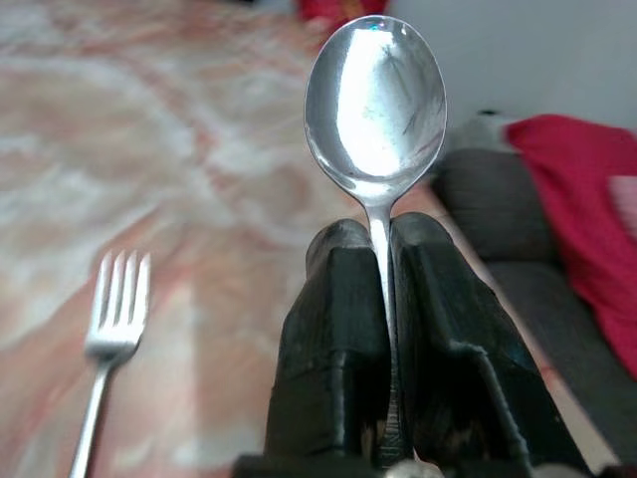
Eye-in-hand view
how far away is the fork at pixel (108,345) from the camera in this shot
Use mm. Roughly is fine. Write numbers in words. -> one hundred eighty-six millimetres
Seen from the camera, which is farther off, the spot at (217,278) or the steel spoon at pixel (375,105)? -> the spot at (217,278)
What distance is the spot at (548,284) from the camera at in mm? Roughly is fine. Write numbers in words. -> eight hundred twenty-seven millimetres
